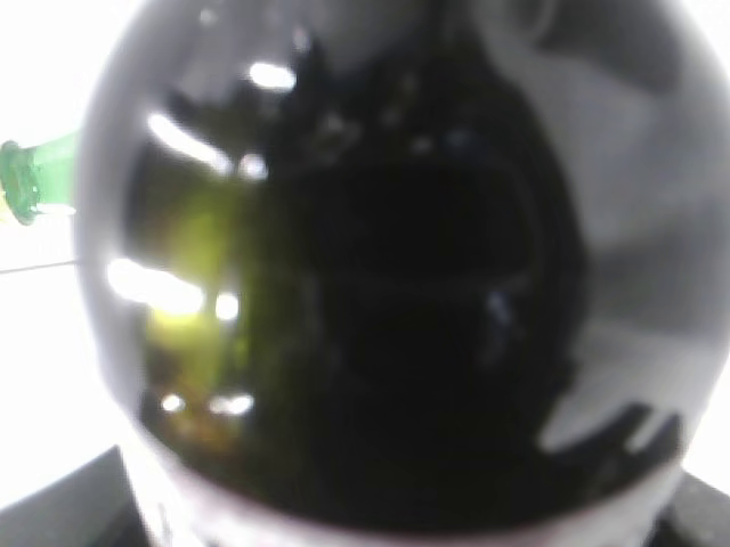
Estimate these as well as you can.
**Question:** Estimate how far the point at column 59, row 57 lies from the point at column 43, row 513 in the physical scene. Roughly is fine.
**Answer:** 40 centimetres

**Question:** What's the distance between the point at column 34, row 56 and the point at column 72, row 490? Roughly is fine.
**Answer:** 40 centimetres

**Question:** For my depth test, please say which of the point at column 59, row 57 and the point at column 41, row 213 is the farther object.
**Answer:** the point at column 59, row 57

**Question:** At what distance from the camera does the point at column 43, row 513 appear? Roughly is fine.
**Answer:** 7 centimetres

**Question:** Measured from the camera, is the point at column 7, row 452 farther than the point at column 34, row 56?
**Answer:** yes

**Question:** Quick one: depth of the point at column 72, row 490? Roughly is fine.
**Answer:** 7 centimetres

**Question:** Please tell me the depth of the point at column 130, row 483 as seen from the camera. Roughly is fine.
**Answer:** 8 centimetres

